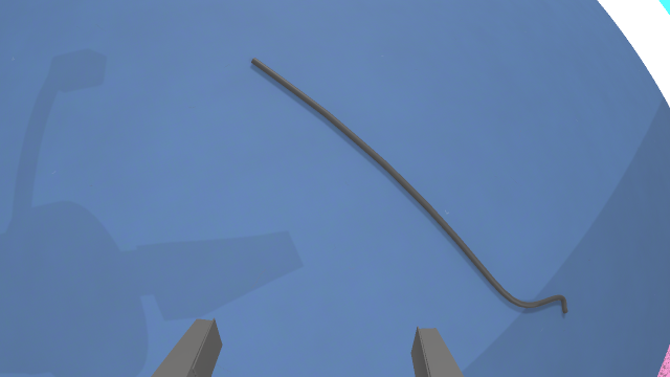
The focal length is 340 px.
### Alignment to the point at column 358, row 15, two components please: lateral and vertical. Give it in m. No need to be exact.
0.03 to the right / 0.15 up

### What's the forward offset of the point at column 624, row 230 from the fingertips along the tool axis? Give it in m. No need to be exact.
0.18

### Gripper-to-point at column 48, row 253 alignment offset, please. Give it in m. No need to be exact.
0.17 to the left / 0.01 up

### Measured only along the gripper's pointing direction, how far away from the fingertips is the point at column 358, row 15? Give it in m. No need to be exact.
0.24

